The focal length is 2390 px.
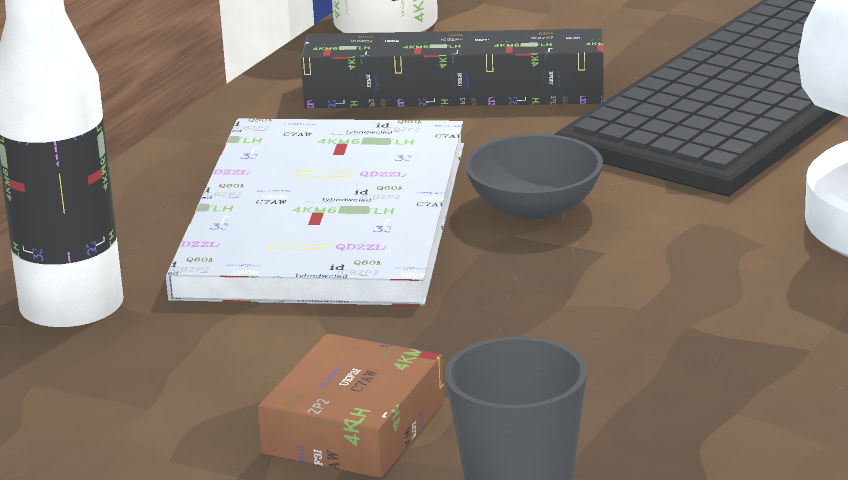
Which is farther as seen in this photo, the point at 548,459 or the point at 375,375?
the point at 375,375

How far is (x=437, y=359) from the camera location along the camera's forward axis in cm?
124.2

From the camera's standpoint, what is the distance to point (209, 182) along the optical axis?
1.474 metres

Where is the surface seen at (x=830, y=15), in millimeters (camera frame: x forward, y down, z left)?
(1363, -128, -232)

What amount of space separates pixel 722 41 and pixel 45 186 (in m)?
0.540

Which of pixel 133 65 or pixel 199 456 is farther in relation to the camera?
pixel 133 65

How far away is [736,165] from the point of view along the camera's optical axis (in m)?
1.471

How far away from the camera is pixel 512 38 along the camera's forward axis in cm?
160.8

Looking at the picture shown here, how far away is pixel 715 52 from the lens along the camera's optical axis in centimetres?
162.5

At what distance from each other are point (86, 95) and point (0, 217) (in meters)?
0.743

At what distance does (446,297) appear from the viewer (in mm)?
1364

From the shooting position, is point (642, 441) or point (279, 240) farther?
point (279, 240)

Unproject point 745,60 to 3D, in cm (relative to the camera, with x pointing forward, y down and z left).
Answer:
(160.9, -12.1, -21.7)

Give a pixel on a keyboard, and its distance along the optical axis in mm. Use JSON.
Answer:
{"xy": [713, 106], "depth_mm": 1544}

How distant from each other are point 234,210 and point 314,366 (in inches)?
8.72

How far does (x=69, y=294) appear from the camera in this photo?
4.404ft

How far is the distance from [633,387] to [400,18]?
0.506 metres

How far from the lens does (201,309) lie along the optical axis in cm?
136.3
